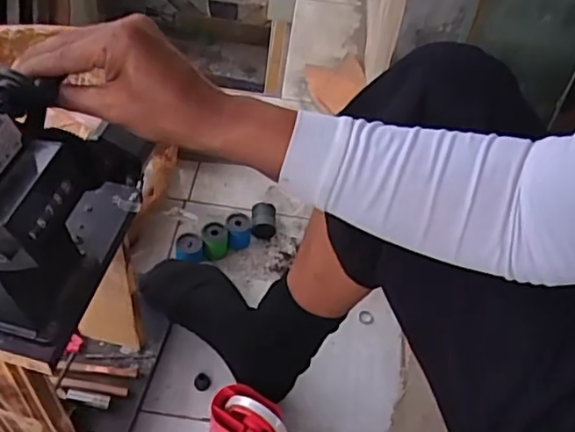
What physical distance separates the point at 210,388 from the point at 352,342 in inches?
9.18

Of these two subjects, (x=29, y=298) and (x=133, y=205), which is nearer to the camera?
(x=29, y=298)

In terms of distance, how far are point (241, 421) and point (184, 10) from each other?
6.879 feet

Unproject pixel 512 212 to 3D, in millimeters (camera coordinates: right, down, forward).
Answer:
(163, -2, 445)

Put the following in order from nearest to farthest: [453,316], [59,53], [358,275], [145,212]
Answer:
[59,53] < [453,316] < [358,275] < [145,212]

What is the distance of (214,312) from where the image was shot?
859mm

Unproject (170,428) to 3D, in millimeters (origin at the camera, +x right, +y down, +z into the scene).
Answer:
(-165, 298, 841)

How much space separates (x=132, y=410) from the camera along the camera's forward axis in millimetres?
776

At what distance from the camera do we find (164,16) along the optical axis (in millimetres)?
2527

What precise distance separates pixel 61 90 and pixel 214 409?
0.475 meters

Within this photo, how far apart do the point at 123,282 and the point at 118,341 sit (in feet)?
0.552

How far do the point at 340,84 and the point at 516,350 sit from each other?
852 millimetres

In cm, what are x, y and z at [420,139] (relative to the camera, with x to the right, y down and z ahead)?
(10.2, -5.9, 47.0)

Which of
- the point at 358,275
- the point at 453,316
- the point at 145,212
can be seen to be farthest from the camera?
the point at 145,212

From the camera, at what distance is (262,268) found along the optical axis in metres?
1.029

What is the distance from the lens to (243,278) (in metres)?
1.008

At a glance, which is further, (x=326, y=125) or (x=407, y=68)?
(x=407, y=68)

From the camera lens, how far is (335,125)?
47.4cm

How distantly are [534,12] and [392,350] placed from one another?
1.689ft

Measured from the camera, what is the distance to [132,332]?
79.4 cm

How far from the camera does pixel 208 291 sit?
2.864 ft

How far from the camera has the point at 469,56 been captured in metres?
0.588

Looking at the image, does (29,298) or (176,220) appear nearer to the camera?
(29,298)
